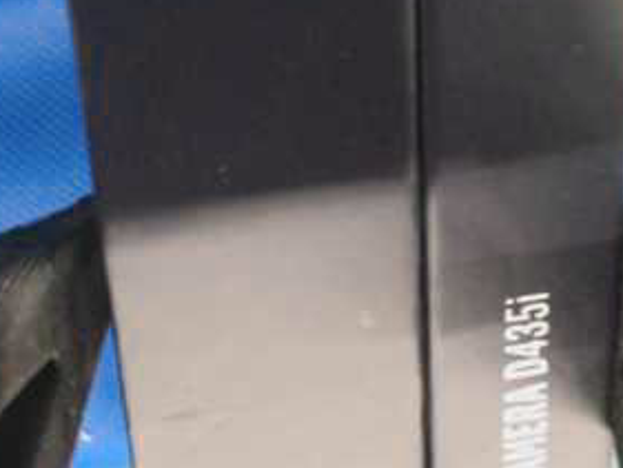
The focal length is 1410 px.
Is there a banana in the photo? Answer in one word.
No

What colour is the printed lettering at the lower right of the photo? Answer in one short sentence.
The lettering is white.

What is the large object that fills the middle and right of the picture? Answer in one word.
Box

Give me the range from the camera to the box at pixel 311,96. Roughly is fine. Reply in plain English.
About 13 cm from the camera.

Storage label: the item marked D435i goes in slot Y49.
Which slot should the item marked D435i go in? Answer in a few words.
Slot Y49

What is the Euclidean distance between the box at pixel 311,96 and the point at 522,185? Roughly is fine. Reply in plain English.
Roughly 2 cm in a straight line.

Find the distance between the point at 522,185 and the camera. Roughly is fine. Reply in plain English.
It's roughly 14 cm from the lens.

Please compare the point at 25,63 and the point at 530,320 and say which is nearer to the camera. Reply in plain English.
The point at 530,320, it seems.

